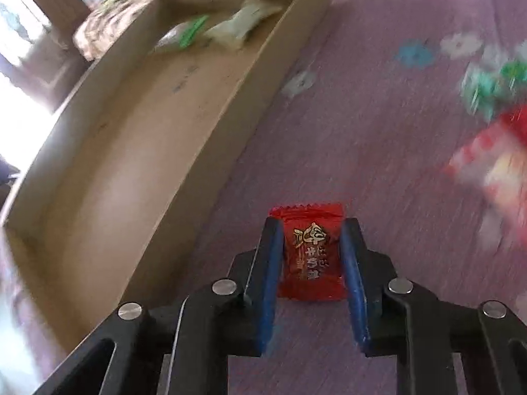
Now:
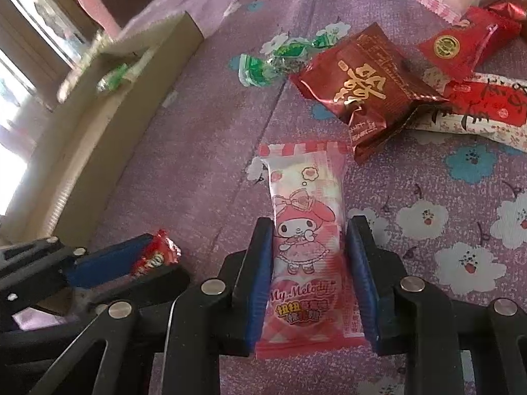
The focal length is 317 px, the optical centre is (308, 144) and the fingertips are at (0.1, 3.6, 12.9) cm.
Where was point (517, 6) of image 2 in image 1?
out of view
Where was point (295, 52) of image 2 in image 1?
[520, 75]
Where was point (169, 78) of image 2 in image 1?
[294, 51]
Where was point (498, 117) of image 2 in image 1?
out of view
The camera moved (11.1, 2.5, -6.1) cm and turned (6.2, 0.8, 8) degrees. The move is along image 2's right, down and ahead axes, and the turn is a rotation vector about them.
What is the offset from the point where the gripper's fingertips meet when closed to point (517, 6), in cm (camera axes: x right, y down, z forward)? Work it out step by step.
Same point in image 1: out of view, so can't triangulate
Depth: about 14.5 cm
Right of the camera: about 12.5 cm
Down from the camera: about -8.2 cm
Offset = (right, down, depth) - fingertips = (12.5, -8.2, 14.5) - (0.1, 3.6, 12.9) = (12.4, -11.8, 1.6) cm
Would the fingertips close on that exact spot? no
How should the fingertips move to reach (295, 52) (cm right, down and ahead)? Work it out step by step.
Same point in image 1: (520, 75)
Lens distortion: too large to triangulate
Depth: about 19.7 cm
Right of the camera: about -0.9 cm
Down from the camera: about -5.9 cm
Offset = (right, down, depth) - fingertips = (-0.9, -5.9, 19.7) - (0.1, 3.6, 12.9) = (-1.0, -9.5, 6.8) cm
Would the fingertips close on that exact spot? no
